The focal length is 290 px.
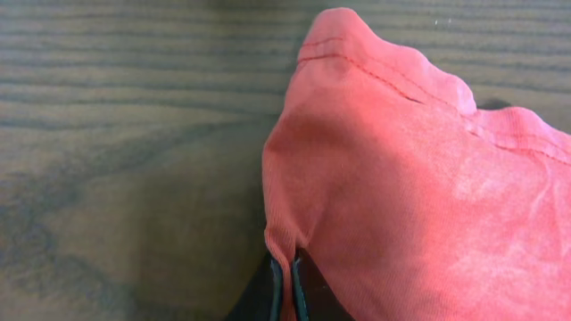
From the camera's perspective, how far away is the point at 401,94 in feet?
0.37

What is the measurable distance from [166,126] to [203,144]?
1.6cm

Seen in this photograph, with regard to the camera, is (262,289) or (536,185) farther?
(536,185)

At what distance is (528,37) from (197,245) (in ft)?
0.55

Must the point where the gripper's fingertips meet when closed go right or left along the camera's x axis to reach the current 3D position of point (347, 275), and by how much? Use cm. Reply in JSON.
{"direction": "right", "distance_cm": 2.1}

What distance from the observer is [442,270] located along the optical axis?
0.10 metres

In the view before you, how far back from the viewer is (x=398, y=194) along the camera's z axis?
0.10 metres

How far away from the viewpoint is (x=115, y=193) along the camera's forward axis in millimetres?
102

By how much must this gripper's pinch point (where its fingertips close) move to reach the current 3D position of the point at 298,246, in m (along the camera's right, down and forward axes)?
(0.004, -0.005, 0.000)

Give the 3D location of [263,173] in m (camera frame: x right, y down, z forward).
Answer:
(-0.009, 0.004, 0.102)

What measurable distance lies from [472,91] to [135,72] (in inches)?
5.44

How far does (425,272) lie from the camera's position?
9.5cm

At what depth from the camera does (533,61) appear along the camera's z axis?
0.13 m

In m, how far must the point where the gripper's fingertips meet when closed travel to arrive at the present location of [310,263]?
0.02

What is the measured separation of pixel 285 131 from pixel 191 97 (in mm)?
40

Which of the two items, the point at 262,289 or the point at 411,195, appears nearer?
the point at 262,289

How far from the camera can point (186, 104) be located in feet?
0.36

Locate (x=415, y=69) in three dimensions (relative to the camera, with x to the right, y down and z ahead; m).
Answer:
(0.051, -0.036, 0.115)

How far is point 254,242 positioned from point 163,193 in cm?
3.7

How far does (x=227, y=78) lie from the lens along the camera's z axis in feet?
0.38

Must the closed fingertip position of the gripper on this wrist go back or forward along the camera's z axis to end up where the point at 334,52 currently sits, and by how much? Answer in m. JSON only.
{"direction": "forward", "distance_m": 0.018}

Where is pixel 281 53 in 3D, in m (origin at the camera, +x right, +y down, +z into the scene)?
(-0.003, -0.044, 0.119)

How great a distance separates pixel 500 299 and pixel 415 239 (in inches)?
1.40

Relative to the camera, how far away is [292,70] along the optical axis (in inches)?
4.63

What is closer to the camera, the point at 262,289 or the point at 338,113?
the point at 262,289
